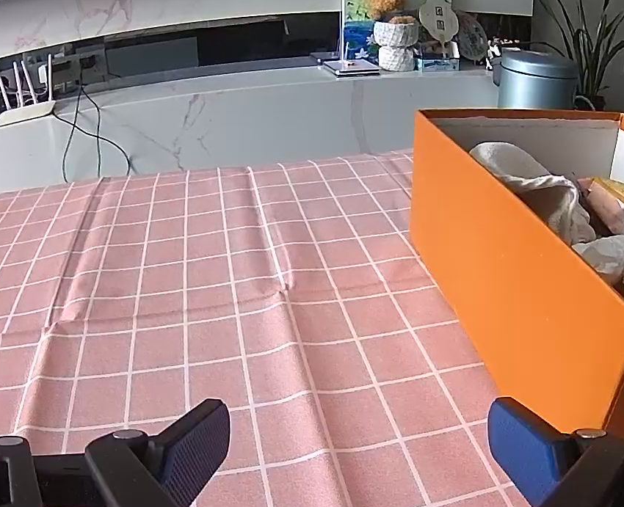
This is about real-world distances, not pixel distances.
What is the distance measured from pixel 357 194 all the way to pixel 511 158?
0.196 m

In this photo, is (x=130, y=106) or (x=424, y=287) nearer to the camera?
(x=424, y=287)

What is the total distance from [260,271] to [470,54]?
60.30 inches

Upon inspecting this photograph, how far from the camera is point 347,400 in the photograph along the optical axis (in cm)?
29.9

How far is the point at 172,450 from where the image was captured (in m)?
0.099

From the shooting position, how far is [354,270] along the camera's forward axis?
418 millimetres

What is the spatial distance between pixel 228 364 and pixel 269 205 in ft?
0.746

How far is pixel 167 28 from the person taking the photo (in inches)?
61.36

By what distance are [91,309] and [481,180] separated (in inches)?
11.39

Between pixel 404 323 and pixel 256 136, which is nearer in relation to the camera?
pixel 404 323

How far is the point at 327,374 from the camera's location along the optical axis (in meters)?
0.319

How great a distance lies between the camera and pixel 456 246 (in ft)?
1.141

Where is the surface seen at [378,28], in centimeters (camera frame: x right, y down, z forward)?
(19.4, -69.3, 158.2)

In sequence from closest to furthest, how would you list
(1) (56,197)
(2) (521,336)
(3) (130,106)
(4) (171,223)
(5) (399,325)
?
(2) (521,336) < (5) (399,325) < (4) (171,223) < (1) (56,197) < (3) (130,106)

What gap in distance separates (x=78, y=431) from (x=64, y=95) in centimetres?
149.0

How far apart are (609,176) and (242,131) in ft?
3.927

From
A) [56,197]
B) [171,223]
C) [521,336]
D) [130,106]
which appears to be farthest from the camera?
[130,106]

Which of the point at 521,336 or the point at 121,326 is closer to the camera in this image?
the point at 521,336

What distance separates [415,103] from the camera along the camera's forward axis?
5.170 feet

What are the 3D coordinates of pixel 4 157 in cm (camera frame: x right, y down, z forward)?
(-88.6, -28.0, 138.5)

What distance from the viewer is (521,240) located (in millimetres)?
255

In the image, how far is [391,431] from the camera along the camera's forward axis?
0.910 feet

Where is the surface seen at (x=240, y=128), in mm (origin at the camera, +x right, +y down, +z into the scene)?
(-204, -351, 1512)
